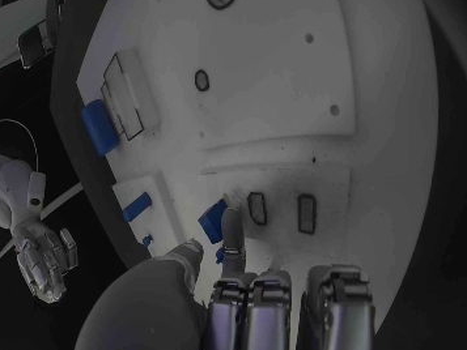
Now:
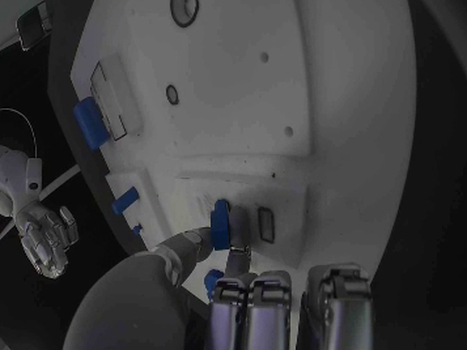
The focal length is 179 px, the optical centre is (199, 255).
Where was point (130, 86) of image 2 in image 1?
[147, 81]
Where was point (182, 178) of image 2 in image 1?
[207, 173]
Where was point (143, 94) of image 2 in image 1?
[162, 87]
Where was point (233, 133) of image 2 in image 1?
[273, 116]
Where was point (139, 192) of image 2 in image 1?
[152, 197]
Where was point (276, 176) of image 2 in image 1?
[317, 161]
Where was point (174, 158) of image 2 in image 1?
[196, 154]
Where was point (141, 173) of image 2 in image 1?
[155, 176]
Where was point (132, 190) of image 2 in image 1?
[144, 195]
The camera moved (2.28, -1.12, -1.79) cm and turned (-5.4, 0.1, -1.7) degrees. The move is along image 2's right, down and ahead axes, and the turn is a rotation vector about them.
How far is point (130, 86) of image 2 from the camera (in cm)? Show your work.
Match in image 1: (147, 81)
Lens distortion: too large to triangulate
Depth by eye ~ 13.7 cm
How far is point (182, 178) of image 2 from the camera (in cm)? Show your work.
Match in image 1: (207, 173)
Lens distortion: too large to triangulate
Depth by eye ~ 15.2 cm
